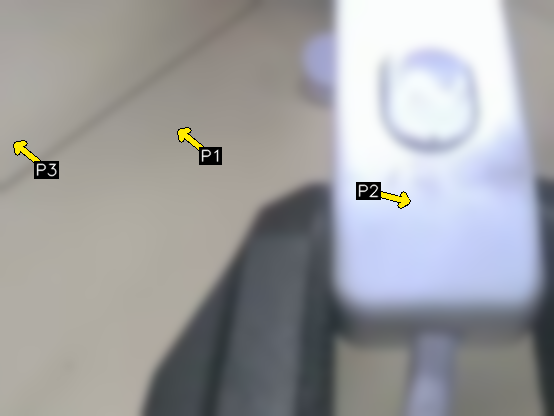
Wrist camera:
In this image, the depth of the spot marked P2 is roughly 8 centimetres.
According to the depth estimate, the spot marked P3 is 29 centimetres from the camera.
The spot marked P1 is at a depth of 29 centimetres.
